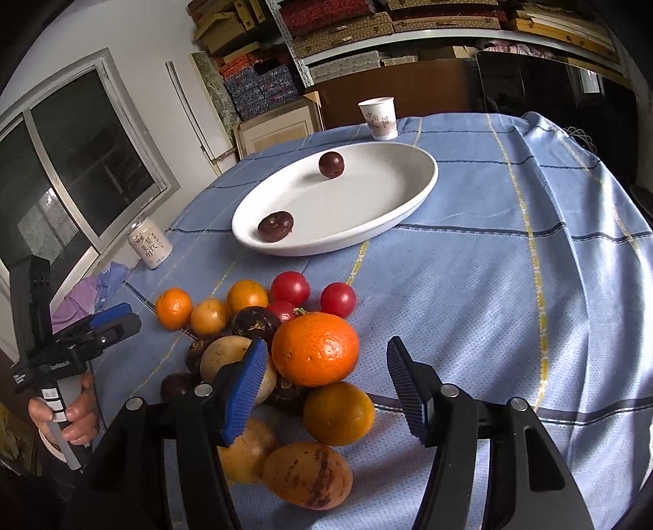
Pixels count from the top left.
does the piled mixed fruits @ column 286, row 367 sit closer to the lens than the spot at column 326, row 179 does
Yes.
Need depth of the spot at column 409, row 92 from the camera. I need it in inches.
37
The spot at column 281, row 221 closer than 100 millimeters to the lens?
No.
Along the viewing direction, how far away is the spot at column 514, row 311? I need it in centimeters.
14
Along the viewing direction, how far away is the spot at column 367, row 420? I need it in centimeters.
11
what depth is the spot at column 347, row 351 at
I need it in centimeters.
12
